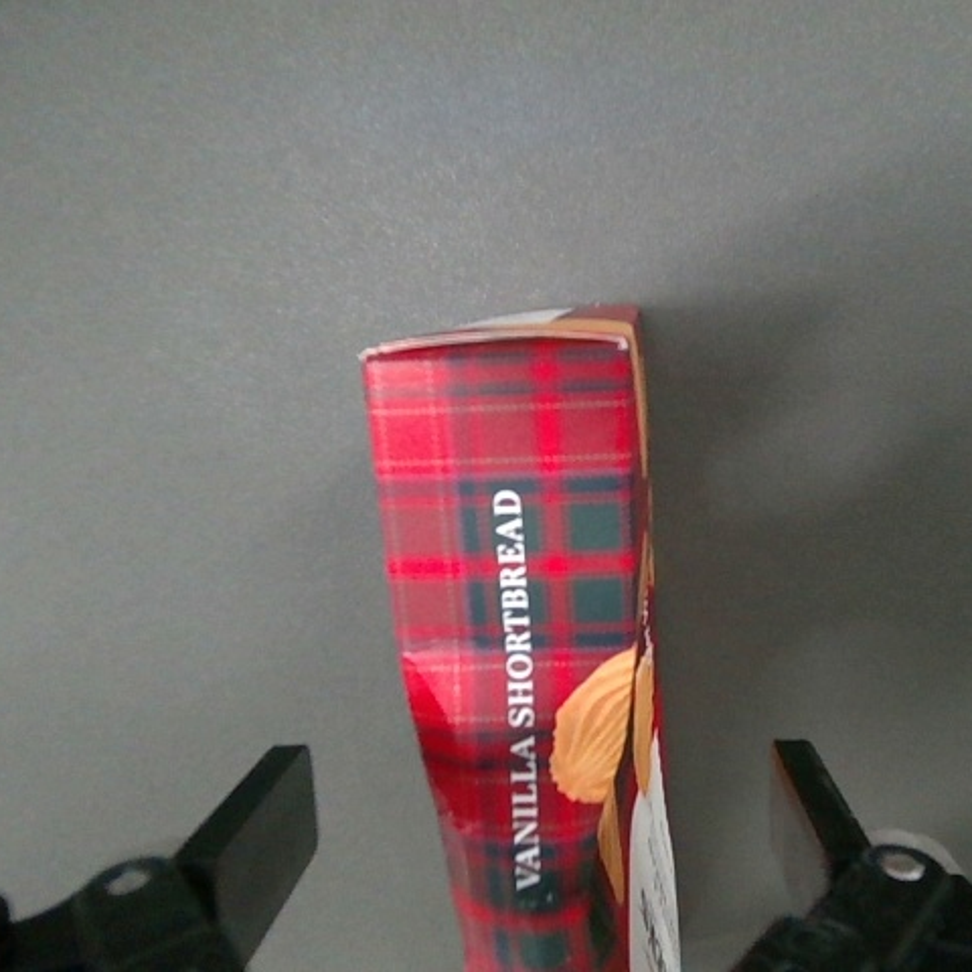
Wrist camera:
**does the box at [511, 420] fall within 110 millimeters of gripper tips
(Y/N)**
Y.

